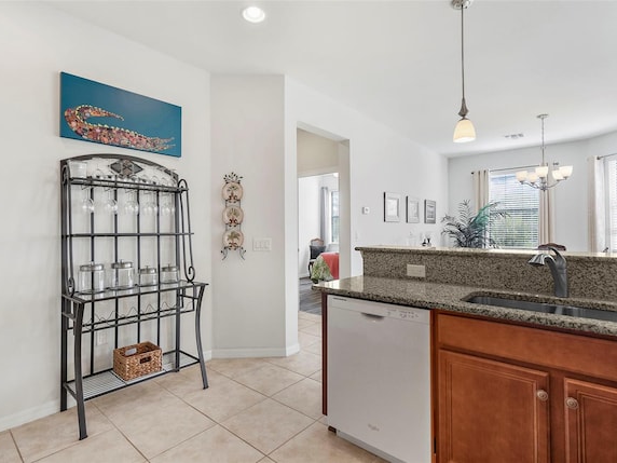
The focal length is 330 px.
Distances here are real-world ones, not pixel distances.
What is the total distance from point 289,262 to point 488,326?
2.04 meters

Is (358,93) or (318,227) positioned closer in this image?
(358,93)

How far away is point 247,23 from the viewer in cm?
241

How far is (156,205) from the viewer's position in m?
2.65

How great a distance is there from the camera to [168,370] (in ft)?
7.60

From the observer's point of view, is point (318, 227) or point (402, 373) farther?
point (318, 227)

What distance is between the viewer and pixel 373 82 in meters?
3.48

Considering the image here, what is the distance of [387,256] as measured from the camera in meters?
2.31

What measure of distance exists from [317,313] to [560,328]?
3.67 metres

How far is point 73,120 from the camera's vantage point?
225 cm

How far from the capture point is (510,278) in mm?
1835

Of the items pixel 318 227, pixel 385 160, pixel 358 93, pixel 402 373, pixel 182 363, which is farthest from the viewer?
pixel 318 227

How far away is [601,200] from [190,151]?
6445 mm

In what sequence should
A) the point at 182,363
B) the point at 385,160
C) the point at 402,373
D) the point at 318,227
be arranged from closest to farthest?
the point at 402,373 → the point at 182,363 → the point at 385,160 → the point at 318,227

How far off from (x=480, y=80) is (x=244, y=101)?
2.41m

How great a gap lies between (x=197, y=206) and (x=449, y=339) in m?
2.30

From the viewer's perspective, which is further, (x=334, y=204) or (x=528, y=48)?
(x=334, y=204)

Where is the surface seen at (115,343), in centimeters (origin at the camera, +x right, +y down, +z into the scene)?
(-146, 85, 247)

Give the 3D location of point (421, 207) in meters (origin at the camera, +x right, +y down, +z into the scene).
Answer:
(2.08, -0.44, 6.24)

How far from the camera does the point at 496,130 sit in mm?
5280

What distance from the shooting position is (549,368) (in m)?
1.29

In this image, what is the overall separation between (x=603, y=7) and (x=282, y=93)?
7.97 ft

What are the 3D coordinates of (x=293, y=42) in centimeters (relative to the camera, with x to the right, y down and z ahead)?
(-12, -151, 266)
